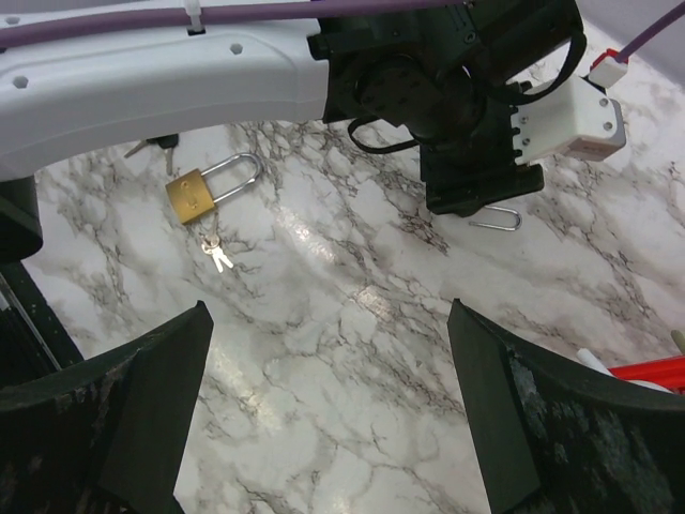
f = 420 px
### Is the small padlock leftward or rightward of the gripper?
left

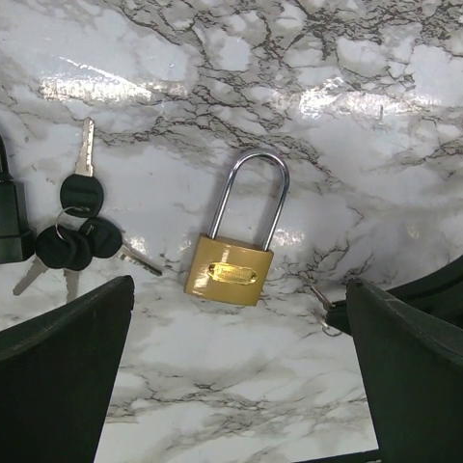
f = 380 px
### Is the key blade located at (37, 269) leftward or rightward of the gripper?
left

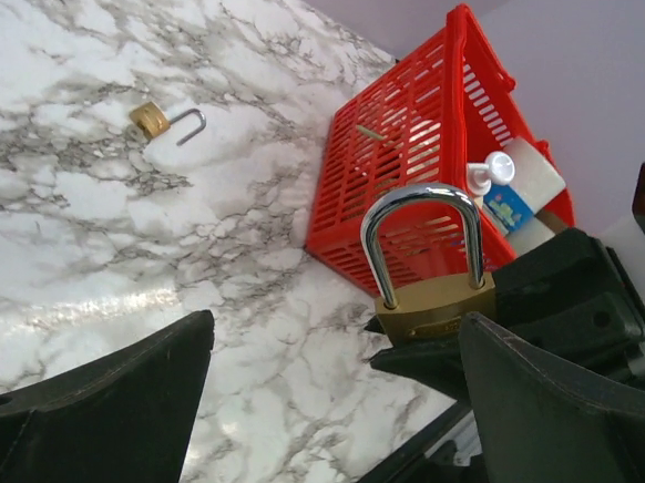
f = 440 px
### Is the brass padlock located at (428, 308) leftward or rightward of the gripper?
right

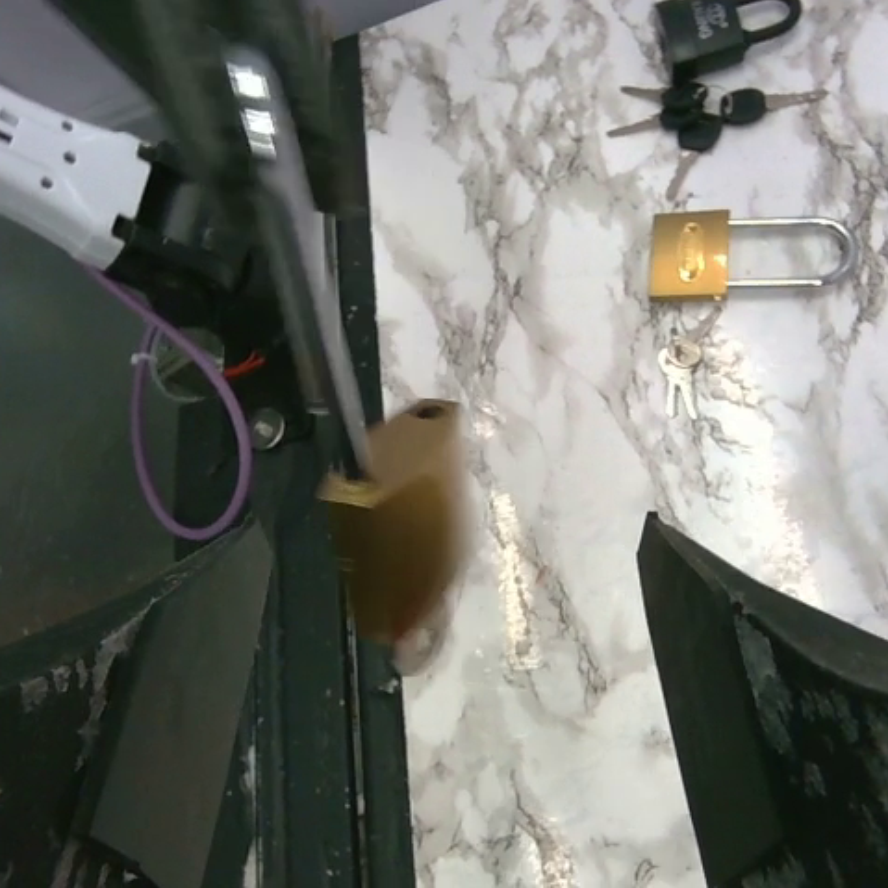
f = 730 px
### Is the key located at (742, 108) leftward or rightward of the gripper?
right

